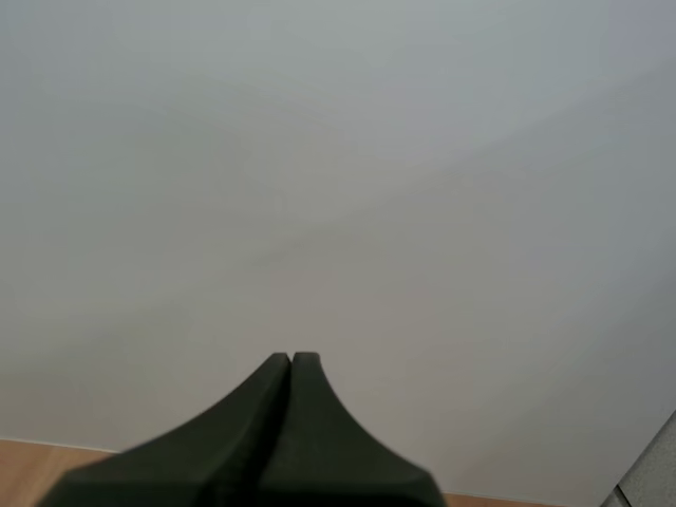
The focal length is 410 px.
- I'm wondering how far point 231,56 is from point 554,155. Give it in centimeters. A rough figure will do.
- approx 25 cm
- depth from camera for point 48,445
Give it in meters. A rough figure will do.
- I'd say 0.47 m.
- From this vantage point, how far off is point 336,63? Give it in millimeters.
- About 282 mm from the camera.
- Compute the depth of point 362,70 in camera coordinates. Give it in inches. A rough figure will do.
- 11 in, roughly.
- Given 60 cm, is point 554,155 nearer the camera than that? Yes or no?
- Yes.
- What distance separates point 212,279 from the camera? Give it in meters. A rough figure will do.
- The depth is 0.36 m.
